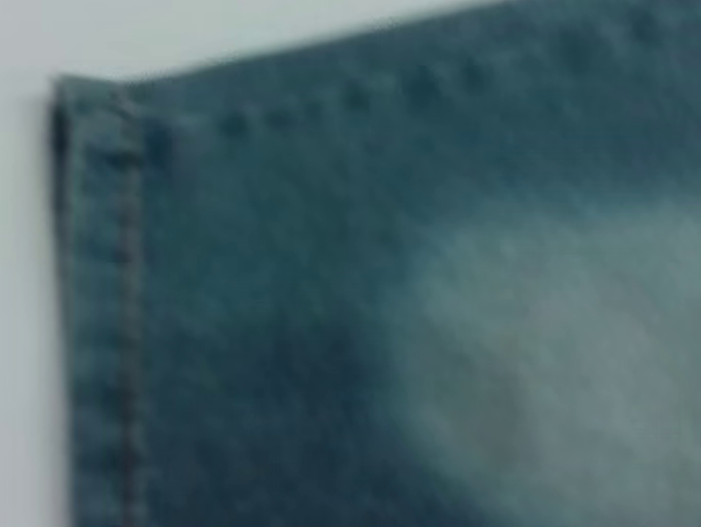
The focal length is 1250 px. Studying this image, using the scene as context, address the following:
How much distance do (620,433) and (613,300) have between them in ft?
0.119

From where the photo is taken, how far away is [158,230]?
0.328 meters

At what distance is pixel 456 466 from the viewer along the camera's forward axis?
0.997ft

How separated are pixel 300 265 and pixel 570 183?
3.08 inches

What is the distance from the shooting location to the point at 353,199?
0.337m

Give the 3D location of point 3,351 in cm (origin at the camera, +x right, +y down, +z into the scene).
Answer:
(-8.8, 2.3, 31.2)

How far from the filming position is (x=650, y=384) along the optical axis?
32.0 centimetres

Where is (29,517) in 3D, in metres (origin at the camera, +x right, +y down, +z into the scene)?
(-0.075, 0.060, 0.290)

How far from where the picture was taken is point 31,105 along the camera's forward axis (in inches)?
13.78

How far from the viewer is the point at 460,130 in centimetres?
35.1

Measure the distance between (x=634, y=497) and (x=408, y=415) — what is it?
0.055 metres

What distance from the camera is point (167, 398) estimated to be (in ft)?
0.999

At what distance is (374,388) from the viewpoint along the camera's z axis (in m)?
0.311

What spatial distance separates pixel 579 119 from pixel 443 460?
11.0 cm

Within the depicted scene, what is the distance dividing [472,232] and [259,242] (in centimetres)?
5.7

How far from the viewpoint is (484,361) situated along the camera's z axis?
0.318 m

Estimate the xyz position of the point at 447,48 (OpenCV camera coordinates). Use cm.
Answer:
(2.8, -6.2, 36.4)
